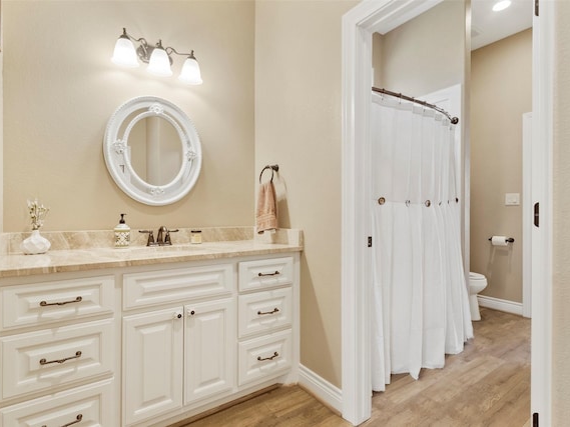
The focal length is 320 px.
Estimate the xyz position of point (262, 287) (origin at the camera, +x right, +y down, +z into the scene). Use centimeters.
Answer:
(-13, 44, 193)

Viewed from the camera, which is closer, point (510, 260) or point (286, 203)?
point (286, 203)

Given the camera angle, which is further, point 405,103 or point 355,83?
point 405,103

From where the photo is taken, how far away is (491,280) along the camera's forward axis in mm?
3624

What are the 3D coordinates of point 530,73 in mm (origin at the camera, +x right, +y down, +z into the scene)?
(2465, -1412, 3317)

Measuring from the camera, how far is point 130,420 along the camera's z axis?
58.4 inches

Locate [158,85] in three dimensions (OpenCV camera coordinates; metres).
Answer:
(-0.86, -0.87, 2.16)

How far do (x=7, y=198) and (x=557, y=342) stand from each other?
2.44m

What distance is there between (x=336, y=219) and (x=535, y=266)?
0.96 meters

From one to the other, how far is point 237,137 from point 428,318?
1.97 m

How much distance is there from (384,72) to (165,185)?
2.77 meters

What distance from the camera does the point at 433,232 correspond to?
2.48 meters

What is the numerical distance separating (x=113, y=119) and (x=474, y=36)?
374 centimetres

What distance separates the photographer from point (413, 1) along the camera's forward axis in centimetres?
148

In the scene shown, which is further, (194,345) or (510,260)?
(510,260)

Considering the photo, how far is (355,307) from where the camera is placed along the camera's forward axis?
5.64ft

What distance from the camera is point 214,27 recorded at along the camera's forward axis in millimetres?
2405

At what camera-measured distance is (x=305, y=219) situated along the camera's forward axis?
2069 mm

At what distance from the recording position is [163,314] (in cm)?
157

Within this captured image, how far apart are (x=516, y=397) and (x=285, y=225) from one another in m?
1.72

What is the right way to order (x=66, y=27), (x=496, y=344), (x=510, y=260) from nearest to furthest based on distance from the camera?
(x=66, y=27) < (x=496, y=344) < (x=510, y=260)

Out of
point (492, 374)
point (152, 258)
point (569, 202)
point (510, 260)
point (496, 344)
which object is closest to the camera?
point (569, 202)

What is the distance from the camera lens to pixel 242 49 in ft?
8.30
